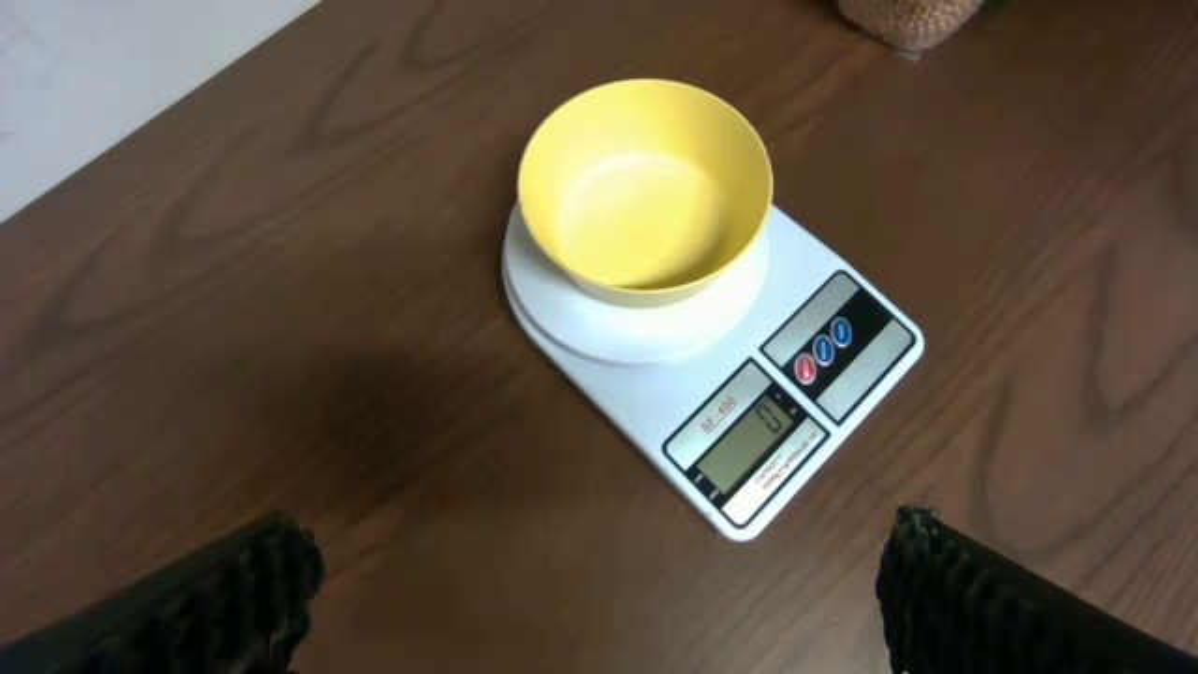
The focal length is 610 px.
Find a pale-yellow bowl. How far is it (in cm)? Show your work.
Pixel: (646, 178)
Endpoints: (562, 268), (727, 104)
Size in pixels = √((727 - 562)² + (268 - 104)²) = 233 px
True size ≈ 11.6 cm
Distance = focal length × true size / size in pixels = 610 × 11.6 / 233 = 30.4 cm
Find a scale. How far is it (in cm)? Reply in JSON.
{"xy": [738, 377], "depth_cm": 31.1}
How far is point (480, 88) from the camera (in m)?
0.421
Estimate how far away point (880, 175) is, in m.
0.379
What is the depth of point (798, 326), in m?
0.320
